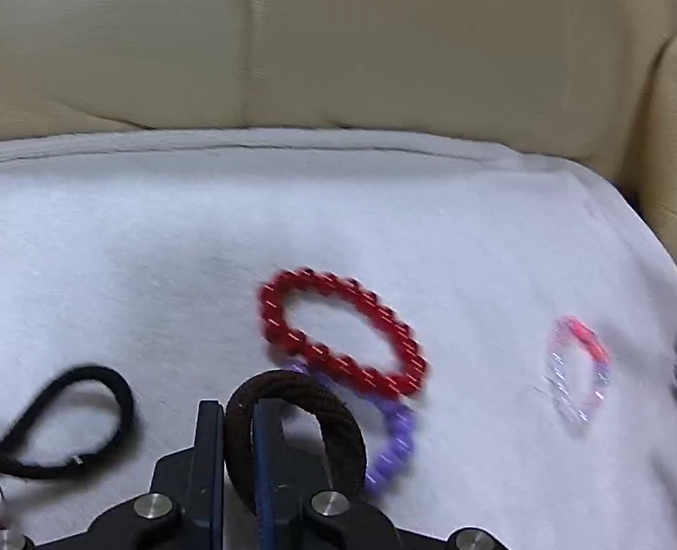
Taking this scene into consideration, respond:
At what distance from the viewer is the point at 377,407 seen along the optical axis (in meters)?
0.162

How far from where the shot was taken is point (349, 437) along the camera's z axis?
0.129 m

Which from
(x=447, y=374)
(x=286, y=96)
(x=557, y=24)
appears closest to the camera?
(x=447, y=374)

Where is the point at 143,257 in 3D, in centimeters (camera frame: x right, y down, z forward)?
(-7.5, -0.7, 17.2)

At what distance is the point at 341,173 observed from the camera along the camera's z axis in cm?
24.9

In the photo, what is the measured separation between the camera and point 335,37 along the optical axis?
23.2cm

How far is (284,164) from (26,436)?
17.7 cm

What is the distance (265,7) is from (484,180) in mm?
172

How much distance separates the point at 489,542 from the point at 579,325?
207 millimetres

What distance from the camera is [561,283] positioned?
0.846 ft

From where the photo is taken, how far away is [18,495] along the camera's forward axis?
10.2 cm

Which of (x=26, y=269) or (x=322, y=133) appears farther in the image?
(x=322, y=133)

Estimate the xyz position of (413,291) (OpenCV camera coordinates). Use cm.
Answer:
(3.3, 0.7, 20.8)

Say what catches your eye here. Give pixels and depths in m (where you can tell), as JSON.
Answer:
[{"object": "purple bead bracelet", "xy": [398, 445]}, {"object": "black hair tie", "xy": [47, 434]}, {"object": "dark brown hair tie", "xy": [296, 434]}, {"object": "white towel", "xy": [78, 289], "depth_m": 0.154}, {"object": "red bead bracelet", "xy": [342, 338]}]

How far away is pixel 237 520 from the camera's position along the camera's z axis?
4.80 inches

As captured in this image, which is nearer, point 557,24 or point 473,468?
point 473,468

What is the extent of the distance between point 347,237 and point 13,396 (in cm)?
15.4

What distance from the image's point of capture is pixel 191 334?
0.158 meters
